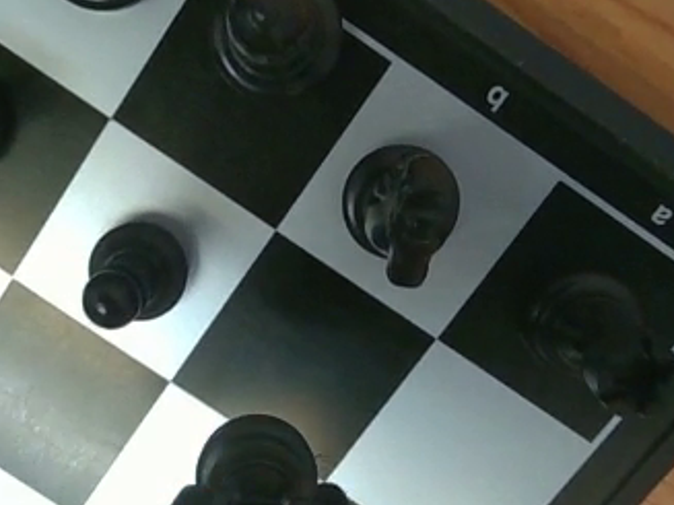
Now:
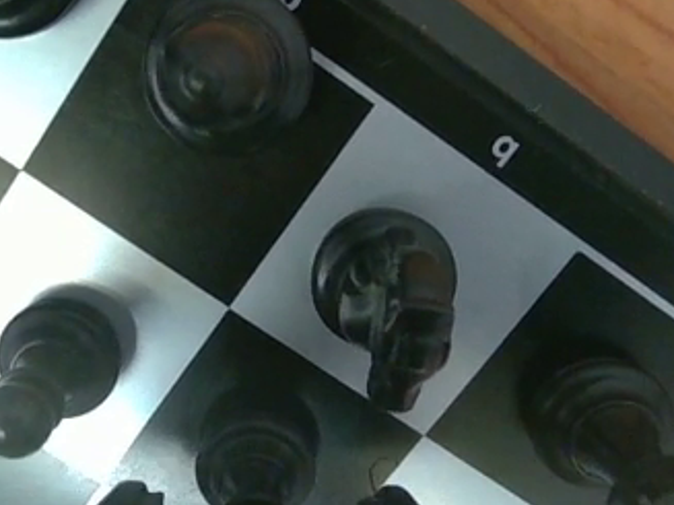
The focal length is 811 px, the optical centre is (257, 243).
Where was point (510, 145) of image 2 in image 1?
[501, 93]
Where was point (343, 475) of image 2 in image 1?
[369, 371]
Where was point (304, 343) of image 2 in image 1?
[336, 260]
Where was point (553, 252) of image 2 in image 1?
[539, 181]
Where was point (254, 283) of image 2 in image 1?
[296, 209]
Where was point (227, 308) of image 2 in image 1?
[274, 230]
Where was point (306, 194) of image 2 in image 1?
[337, 136]
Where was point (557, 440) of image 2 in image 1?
[545, 334]
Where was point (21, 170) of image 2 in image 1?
[111, 118]
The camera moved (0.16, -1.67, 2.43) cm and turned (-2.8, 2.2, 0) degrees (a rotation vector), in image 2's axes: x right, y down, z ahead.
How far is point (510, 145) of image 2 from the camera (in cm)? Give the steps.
Same point in image 1: (501, 93)
Lens distortion: small
Without the rotation = (501, 93) rotated by (2.8, -2.2, 0) degrees = (470, 53)
Disparity in y = 53 - 145 = -92 px
Pixels from centre = 53 - 243 = -190 px
Depth = (focal length × move down - pixels from centre × move ahead) / disparity = (811 × (-1.67) - (-190) × 2.43) / (-92) = (-1354.37 - (-461.7)) / (-92) = -892.67 / (-92) = 9.7 cm
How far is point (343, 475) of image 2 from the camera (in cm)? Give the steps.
Same point in image 1: (369, 371)
Lens distortion: small
Without the rotation = (369, 371) rotated by (2.8, -2.2, 0) degrees = (337, 330)
Disparity in y = 330 - 475 = -145 px
Pixels from centre = 330 - 243 = 87 px
Depth = (focal length × move down - pixels from centre × move ahead) / disparity = (811 × (-1.67) - 87 × 2.43) / (-145) = (-1354.37 - 211.41) / (-145) = -1565.78 / (-145) = 10.8 cm
